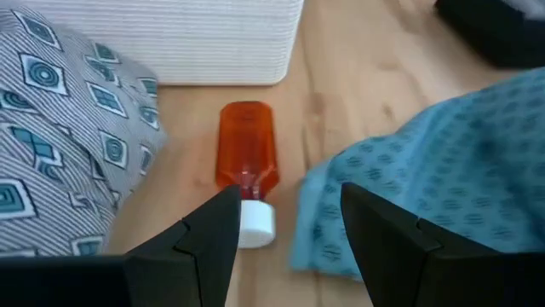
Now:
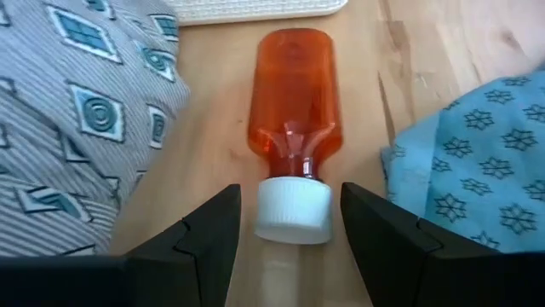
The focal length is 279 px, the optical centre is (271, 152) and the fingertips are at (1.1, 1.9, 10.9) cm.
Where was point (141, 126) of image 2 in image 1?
[136, 159]
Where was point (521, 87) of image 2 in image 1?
[378, 143]
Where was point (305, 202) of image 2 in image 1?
[257, 216]
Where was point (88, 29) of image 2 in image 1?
[108, 95]
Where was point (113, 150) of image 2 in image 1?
[119, 173]
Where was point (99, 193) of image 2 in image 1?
[107, 202]
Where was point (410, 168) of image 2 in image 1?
[311, 190]
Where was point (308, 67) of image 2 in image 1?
[256, 128]
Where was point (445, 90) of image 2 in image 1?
[344, 142]
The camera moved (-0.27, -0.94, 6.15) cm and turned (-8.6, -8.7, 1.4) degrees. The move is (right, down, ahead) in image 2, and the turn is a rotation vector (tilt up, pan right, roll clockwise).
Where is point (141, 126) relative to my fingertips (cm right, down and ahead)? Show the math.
In image 1: (136, 159)
Lens distortion: small
Without the rotation = (136, 159) rotated by (8.6, 8.7, -1.4) degrees = (184, 120)
Disparity in x = 184 - 141 = 43 px
Pixels from centre = 184 - 271 = -87 px
Depth = (focal length * move right - pixels from centre * move ahead) / disparity = (279 * (-0.27) - (-87) * 6.15) / 43 = (-75.33 - (-535.05)) / 43 = 459.72 / 43 = 10.7 cm
Right of the camera = (x - centre x) * depth / focal length = (141 - 271) * 10.7 / 279 = -5.0 cm
Down from the camera = (y - centre y) * depth / focal length = (126 - 152) * 10.7 / 279 = -1.0 cm
Offset = (right, down, depth) - fingertips = (-5.0, -1.0, 10.7) - (1.1, 1.9, 10.9) = (-6.1, -2.9, -0.2) cm
Between the fingers? no
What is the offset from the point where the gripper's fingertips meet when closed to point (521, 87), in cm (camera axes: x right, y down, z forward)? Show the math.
In image 1: (378, 143)
Lens distortion: small
Without the rotation = (378, 143) rotated by (8.6, 8.7, -1.4) degrees = (432, 95)
Disparity in x = 432 - 521 = -89 px
Pixels from centre = 432 - 271 = 161 px
Depth = (focal length * move right - pixels from centre * move ahead) / disparity = (279 * (-0.27) - 161 * 6.15) / (-89) = (-75.33 - 990.15) / (-89) = -1065.48 / (-89) = 12.0 cm
Right of the camera ~ 10.9 cm
Down from the camera ~ -2.9 cm
Offset = (right, down, depth) - fingertips = (10.9, -2.9, 12.0) - (1.1, 1.9, 10.9) = (9.8, -4.8, 1.1) cm
Between the fingers? no
